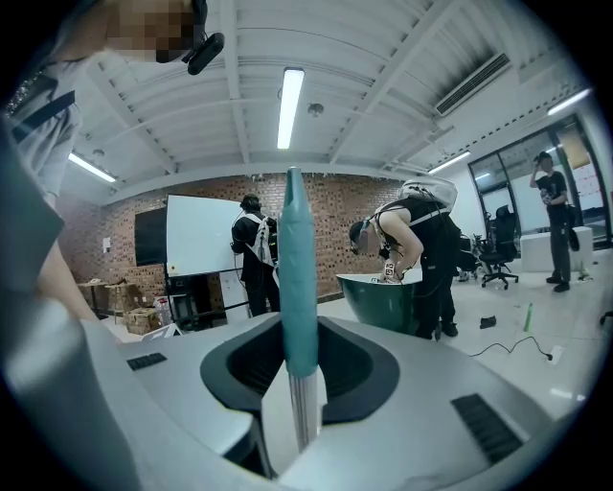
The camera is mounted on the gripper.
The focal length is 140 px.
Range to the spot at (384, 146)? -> 2.4 meters
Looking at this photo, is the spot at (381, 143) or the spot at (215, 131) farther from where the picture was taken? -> The spot at (381, 143)
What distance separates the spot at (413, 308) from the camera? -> 0.9 meters
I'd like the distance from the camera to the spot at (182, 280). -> 1.5 meters
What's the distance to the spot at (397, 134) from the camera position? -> 2.0 meters
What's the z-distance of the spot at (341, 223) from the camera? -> 2.6 meters
